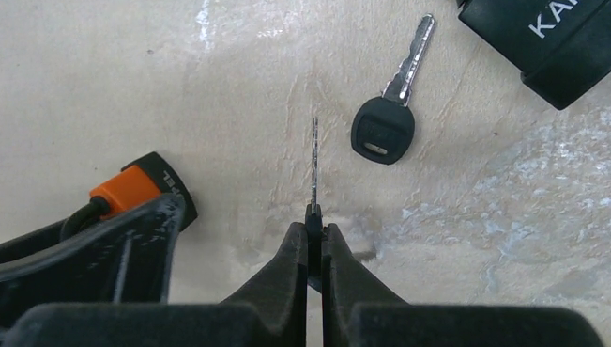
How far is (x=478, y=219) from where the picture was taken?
183 millimetres

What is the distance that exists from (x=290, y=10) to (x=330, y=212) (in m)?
0.097

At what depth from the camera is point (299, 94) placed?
19.0cm

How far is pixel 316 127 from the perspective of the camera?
193 mm

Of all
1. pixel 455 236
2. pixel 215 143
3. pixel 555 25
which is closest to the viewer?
pixel 555 25

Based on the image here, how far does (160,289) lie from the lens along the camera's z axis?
19.6 centimetres

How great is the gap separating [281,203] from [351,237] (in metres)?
0.041

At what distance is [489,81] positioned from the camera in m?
0.160

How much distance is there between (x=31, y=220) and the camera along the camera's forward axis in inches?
11.79

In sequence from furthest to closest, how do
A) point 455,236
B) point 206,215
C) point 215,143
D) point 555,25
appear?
point 206,215
point 215,143
point 455,236
point 555,25

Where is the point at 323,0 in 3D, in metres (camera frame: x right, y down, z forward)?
(0.007, -0.071, 0.170)

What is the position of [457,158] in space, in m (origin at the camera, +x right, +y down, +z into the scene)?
(0.066, -0.006, 0.176)

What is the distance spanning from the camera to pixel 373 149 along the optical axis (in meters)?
0.185

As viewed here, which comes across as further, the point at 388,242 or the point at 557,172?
the point at 388,242

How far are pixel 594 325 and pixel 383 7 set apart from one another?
174 mm

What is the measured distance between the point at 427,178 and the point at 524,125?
0.045m

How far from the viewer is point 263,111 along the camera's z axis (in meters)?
0.200

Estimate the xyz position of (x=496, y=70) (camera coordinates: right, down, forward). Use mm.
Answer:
(75, -40, 158)

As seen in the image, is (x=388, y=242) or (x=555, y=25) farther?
(x=388, y=242)

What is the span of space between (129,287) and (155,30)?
0.122m

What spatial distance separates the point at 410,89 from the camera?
0.170 metres

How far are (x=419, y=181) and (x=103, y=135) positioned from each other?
18.0 centimetres

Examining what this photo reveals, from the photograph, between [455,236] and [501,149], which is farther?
[455,236]
